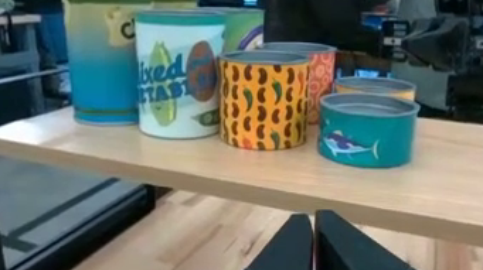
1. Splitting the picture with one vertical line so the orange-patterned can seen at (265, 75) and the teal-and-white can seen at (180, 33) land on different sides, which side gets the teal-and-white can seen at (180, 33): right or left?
left
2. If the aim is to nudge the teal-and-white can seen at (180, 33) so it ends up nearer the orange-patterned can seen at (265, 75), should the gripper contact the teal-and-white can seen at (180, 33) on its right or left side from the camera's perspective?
left
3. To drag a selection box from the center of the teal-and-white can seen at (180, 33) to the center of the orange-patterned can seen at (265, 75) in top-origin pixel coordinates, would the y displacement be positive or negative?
positive
